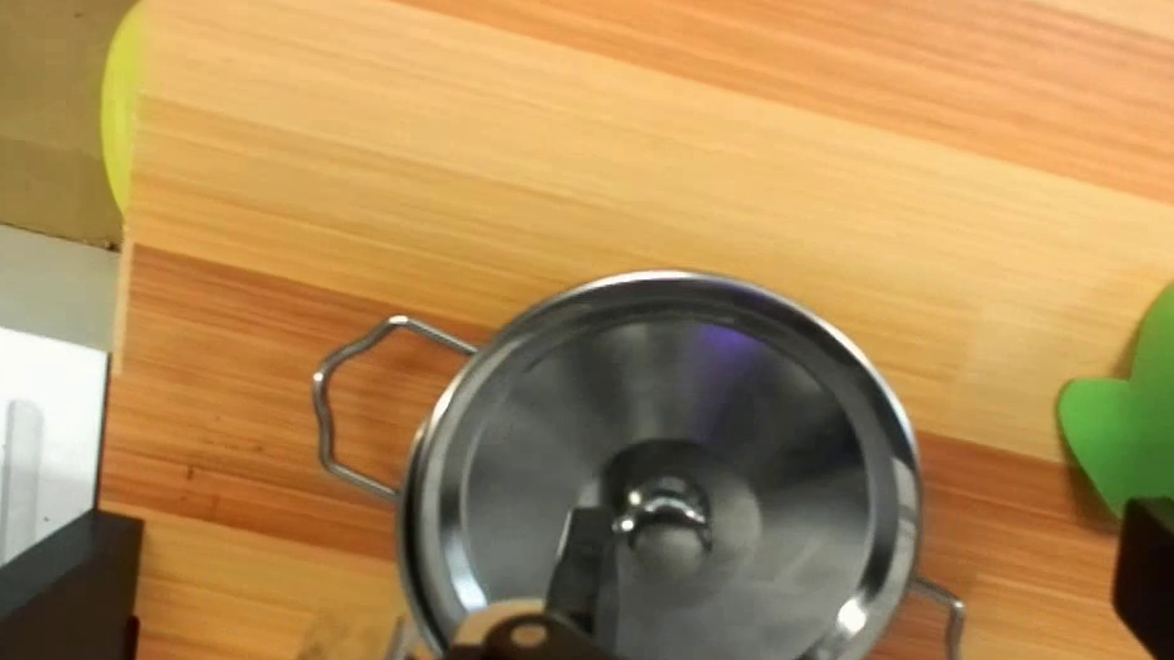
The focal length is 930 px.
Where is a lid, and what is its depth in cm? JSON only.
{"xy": [666, 400], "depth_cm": 18.2}
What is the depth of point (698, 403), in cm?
18.2
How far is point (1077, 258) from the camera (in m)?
0.199
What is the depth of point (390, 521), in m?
0.215
